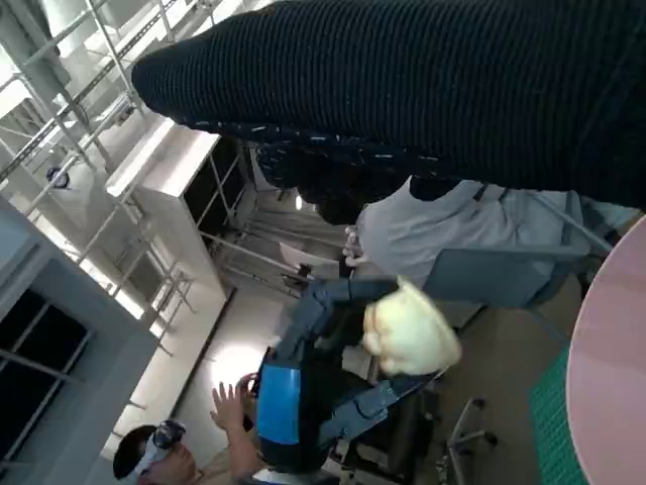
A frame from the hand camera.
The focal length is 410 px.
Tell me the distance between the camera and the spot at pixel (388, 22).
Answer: Roughly 7.9 centimeters
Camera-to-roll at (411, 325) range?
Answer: Roughly 21.1 centimeters
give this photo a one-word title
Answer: grasp
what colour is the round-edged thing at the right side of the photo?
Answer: it's pink.
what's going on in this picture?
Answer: a robot gripper is holding a pale, bread-like item in a room with metal frames, chairs and a couple of people around.
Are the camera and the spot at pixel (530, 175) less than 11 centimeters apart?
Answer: Yes
